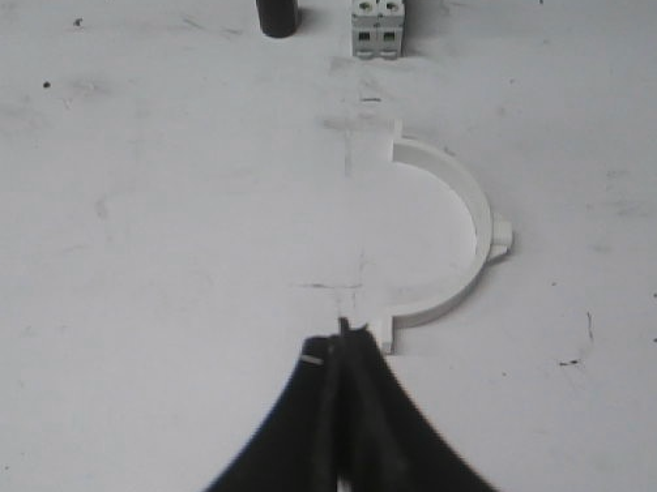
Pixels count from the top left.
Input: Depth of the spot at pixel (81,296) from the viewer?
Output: Approx. 0.383m.
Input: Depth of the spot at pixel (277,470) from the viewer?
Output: Approx. 0.074m.
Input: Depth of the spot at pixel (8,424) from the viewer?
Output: Approx. 0.350m.
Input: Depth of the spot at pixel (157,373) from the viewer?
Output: Approx. 0.361m.
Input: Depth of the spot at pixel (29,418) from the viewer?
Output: Approx. 0.352m.
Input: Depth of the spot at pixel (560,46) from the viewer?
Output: Approx. 0.460m.
